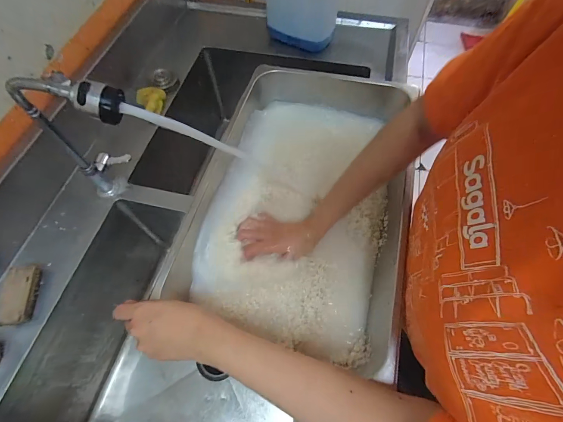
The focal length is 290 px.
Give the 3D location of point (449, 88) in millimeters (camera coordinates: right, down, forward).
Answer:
(190, -138, 326)

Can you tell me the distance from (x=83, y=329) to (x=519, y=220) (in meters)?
0.75

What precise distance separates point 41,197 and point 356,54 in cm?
87.5

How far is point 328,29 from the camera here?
127.0 centimetres

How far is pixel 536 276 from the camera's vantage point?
18.9 cm

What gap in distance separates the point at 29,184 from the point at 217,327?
0.62 m

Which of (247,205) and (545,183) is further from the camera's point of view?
(247,205)

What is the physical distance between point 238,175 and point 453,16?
8.294 ft

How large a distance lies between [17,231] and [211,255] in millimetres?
492

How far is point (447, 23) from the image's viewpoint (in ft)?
6.88

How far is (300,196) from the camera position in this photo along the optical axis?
0.55m

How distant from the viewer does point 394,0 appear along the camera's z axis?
1178 mm

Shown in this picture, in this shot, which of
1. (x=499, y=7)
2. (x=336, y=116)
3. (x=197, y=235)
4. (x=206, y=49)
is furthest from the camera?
(x=499, y=7)

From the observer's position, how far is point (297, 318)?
1.468 feet

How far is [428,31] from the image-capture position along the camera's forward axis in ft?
6.82

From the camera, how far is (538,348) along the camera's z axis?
0.18 m

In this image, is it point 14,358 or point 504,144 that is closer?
point 504,144

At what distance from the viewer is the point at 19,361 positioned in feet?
1.61

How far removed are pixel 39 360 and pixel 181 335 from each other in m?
0.40

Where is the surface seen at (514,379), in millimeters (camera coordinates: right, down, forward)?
(147, 106, 182)

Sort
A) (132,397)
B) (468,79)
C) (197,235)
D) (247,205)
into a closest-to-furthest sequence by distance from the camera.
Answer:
(468,79) < (197,235) < (247,205) < (132,397)

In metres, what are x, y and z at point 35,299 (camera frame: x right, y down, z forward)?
(-0.450, 0.162, 0.528)

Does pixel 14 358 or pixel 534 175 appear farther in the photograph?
pixel 14 358
